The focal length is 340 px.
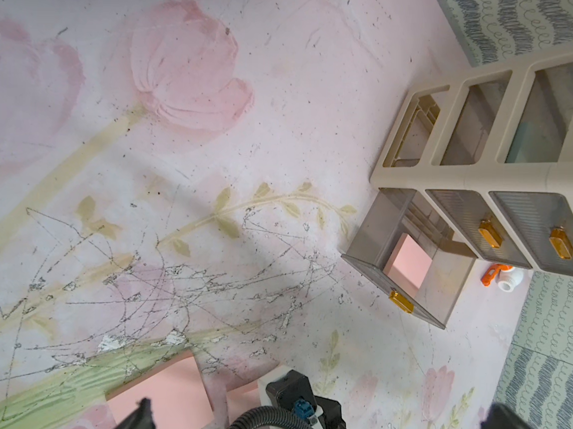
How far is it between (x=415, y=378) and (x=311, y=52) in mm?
500

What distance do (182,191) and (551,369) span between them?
899 millimetres

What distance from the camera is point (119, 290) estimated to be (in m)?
0.306

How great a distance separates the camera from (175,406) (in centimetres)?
32.5

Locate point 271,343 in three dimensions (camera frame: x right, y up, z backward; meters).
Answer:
(-0.016, -0.141, -0.388)

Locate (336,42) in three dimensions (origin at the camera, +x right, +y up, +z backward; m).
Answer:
(0.062, 0.192, -0.411)

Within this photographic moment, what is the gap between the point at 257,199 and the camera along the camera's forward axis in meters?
0.368

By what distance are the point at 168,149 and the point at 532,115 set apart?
357mm

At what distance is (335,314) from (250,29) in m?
0.325

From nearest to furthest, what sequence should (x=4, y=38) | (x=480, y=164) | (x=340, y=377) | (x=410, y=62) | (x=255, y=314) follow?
(x=4, y=38)
(x=480, y=164)
(x=255, y=314)
(x=340, y=377)
(x=410, y=62)

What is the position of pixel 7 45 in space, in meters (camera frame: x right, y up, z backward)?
(-0.192, 0.109, -0.262)

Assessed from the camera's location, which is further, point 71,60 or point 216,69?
point 216,69

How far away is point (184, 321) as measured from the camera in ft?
1.103

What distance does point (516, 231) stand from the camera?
13.80 inches

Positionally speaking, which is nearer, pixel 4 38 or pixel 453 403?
pixel 4 38

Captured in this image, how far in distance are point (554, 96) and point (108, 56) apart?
40.5cm

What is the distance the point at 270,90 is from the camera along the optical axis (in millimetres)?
369

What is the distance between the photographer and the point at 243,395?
0.360 m

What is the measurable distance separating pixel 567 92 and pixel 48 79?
0.443m

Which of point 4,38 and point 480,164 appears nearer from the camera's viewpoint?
point 4,38

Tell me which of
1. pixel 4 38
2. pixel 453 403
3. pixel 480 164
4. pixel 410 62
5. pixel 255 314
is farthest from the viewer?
pixel 453 403

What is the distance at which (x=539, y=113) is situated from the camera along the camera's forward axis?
1.054 ft

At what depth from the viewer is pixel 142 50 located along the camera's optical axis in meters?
0.306
